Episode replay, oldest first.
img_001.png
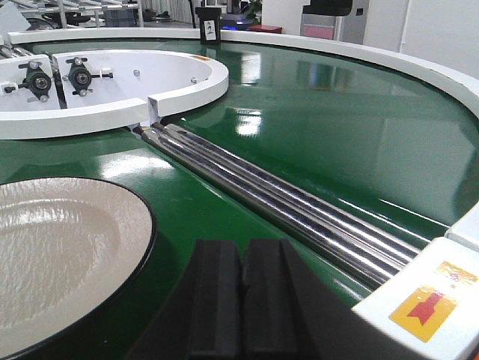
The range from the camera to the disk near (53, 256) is 31.9 centimeters.
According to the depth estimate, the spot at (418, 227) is 39.1 centimeters from the camera.
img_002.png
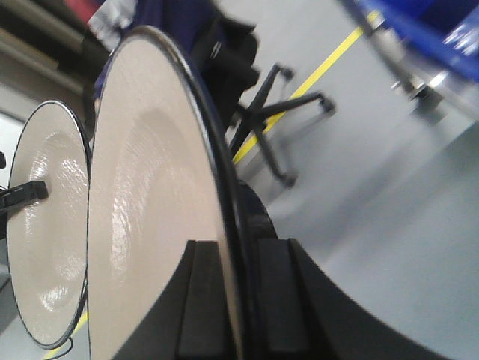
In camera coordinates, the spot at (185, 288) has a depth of 8.4 centimeters.
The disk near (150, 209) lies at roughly 19.6 centimeters from the camera.
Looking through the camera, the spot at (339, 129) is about 148.8 centimeters away.
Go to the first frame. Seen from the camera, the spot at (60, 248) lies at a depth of 32.7 centimeters.
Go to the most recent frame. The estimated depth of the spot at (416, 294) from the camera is 104.9 centimeters.
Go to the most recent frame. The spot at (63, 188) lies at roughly 38.8 centimeters from the camera.
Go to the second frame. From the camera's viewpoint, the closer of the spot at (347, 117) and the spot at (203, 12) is the spot at (203, 12).
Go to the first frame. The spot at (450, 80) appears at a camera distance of 86.7 centimeters.
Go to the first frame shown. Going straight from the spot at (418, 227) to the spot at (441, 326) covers 15.7 centimeters.
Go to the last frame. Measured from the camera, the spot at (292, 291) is 8.4 centimeters away.
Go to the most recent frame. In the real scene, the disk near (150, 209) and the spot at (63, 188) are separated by 23.5 centimeters, point to point.
